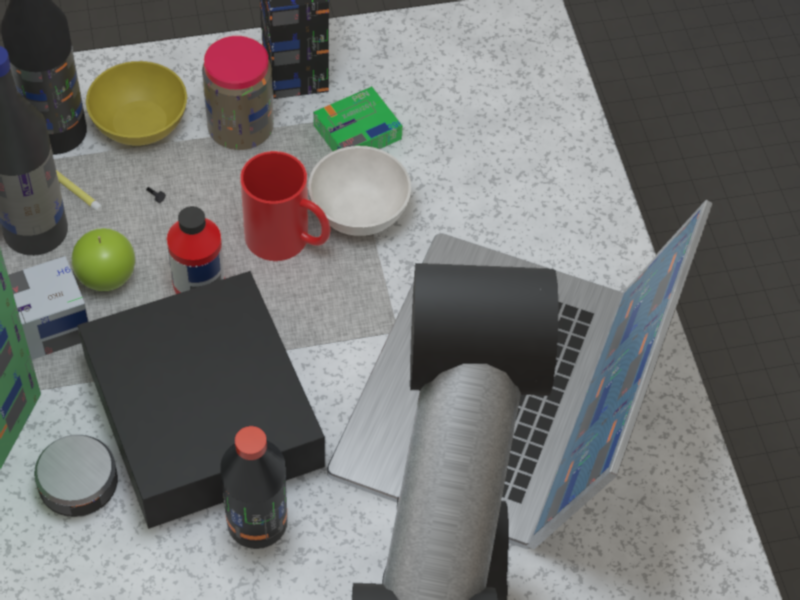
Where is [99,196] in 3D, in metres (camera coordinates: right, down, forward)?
(-0.360, -0.124, 2.004)

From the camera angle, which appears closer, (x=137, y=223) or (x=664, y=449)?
(x=664, y=449)

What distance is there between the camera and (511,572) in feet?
5.738

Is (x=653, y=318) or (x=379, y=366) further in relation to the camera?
(x=379, y=366)

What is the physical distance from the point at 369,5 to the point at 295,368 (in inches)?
51.59

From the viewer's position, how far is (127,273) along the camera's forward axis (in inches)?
74.78

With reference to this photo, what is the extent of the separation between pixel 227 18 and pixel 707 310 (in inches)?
39.84

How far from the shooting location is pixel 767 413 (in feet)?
8.471

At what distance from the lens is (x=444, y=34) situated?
7.129ft

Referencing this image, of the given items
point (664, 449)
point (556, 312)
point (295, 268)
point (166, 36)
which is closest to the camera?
point (556, 312)

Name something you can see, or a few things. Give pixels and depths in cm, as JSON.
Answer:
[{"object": "bottle", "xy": [194, 250], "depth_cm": 184.6}, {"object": "pen", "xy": [79, 192], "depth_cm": 199.5}]

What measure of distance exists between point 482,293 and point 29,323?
0.739 metres

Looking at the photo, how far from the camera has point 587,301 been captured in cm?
193.0

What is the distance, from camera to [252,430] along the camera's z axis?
5.356ft

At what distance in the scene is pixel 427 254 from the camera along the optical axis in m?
1.960

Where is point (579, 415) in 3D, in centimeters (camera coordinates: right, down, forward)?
(19.6, 12.6, 182.8)

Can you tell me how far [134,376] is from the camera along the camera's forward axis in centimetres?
178.7

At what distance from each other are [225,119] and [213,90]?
0.046 m
